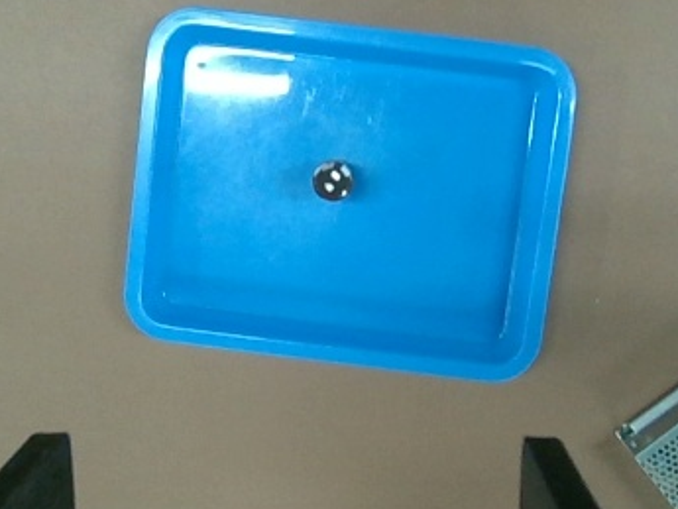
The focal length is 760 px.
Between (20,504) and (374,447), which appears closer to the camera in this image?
(20,504)

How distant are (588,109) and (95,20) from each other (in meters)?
0.408

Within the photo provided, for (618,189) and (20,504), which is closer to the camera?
(20,504)

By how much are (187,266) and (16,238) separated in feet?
0.478

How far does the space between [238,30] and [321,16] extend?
0.070 meters

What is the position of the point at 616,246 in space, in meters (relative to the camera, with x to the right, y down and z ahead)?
(0.229, -0.007, 0.629)

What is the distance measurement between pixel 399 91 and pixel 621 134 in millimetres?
185

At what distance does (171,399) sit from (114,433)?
2.29 inches

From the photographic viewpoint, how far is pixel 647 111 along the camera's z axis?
609mm

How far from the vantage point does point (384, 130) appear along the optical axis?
0.615m

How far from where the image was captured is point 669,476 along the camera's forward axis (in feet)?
2.062

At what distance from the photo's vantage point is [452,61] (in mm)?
589

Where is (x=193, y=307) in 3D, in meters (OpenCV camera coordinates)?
(-0.121, 0.043, 0.640)

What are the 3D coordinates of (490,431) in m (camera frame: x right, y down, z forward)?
(0.128, 0.149, 0.658)

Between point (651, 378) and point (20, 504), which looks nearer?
point (20, 504)

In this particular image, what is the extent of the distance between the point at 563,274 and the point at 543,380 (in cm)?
9.2

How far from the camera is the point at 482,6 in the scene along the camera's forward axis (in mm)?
598

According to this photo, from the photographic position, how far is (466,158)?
0.617 meters

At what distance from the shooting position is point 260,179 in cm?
62.4

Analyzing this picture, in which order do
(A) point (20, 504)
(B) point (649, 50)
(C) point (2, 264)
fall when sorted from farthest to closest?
(C) point (2, 264), (B) point (649, 50), (A) point (20, 504)

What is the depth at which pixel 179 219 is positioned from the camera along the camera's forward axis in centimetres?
63.1

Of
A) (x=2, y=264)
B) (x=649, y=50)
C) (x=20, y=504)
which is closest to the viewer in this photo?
(x=20, y=504)

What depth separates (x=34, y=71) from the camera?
2.016 ft
